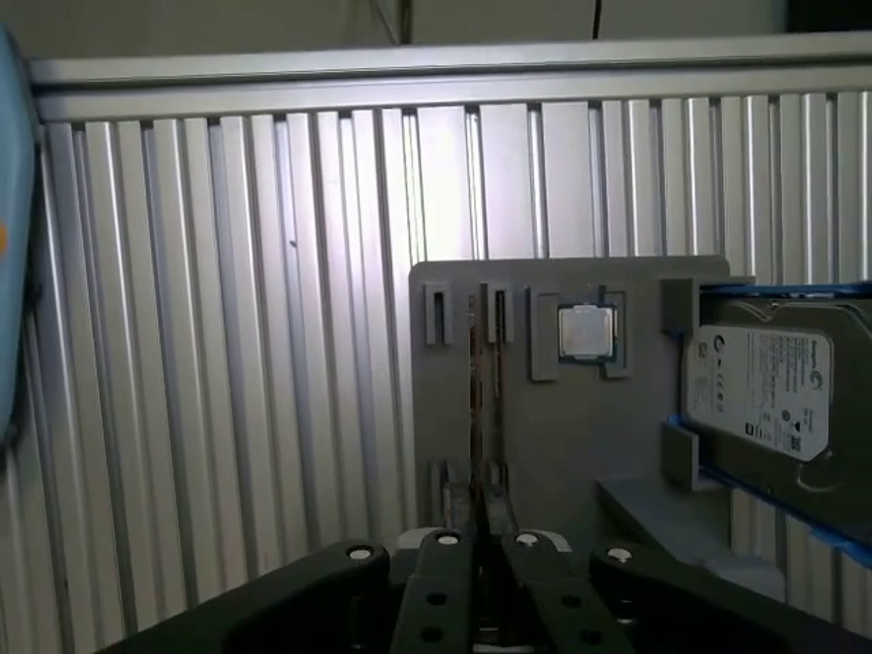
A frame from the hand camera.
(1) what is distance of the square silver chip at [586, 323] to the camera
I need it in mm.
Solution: Approximately 327 mm.
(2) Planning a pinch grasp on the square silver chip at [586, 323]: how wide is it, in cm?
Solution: Around 3.3 cm across.
